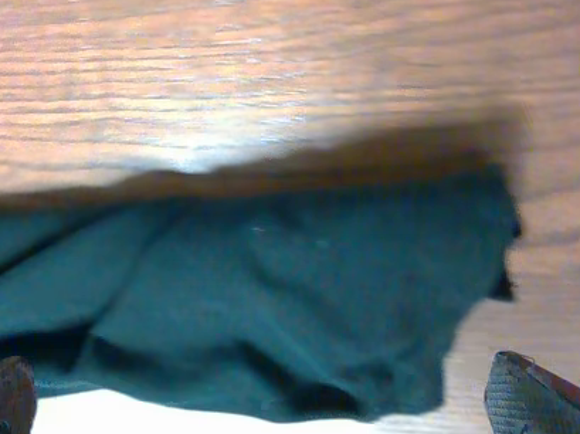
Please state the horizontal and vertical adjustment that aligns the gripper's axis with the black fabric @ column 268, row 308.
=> 0.2 inches right, 2.1 inches down.
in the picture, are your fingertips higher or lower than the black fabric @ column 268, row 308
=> Lower.
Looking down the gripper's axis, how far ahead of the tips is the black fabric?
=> About 4.2 inches.
